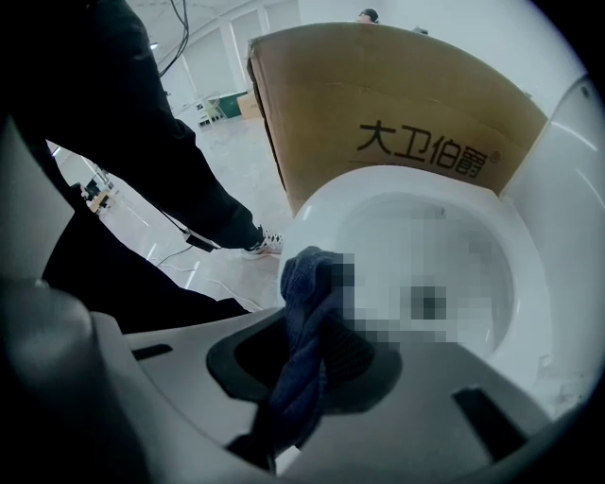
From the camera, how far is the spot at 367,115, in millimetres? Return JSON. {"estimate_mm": 235}
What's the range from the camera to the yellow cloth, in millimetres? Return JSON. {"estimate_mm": null}
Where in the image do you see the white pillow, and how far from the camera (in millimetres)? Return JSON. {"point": null, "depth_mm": null}
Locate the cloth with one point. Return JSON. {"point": [304, 293]}
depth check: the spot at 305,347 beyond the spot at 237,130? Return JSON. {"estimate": false}
